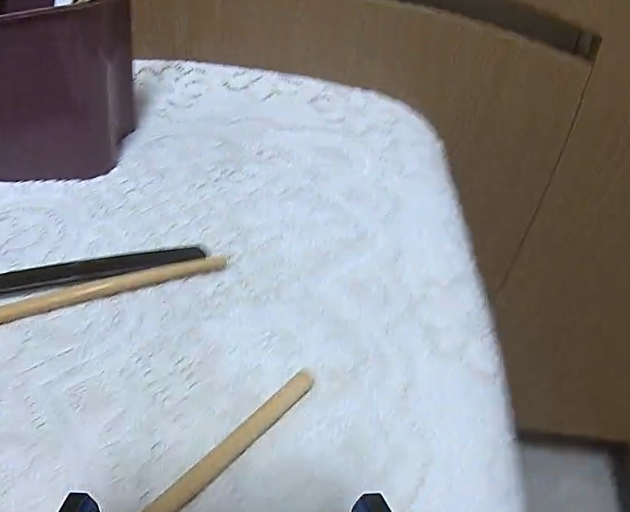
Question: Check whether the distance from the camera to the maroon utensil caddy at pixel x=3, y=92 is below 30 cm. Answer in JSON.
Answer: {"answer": true}

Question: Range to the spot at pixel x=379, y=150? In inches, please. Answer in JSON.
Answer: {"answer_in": 12.8}

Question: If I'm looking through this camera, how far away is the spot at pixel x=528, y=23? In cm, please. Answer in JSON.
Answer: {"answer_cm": 35.0}

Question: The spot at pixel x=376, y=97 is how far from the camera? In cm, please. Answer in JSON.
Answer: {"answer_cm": 38.7}

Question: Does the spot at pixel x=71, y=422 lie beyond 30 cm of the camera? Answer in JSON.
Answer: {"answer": false}

